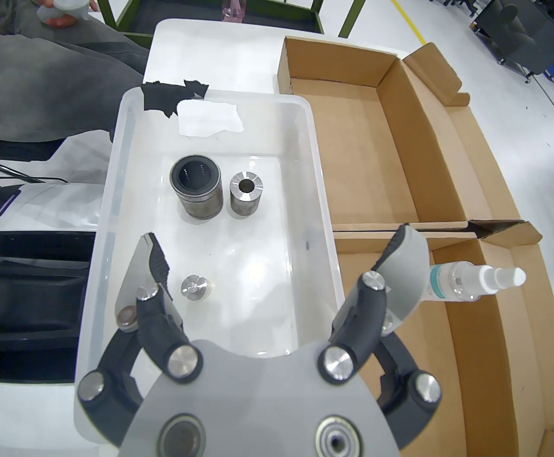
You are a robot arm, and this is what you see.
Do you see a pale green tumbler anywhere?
No

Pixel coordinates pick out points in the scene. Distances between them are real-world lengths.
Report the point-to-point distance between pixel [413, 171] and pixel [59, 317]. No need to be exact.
About 81 cm

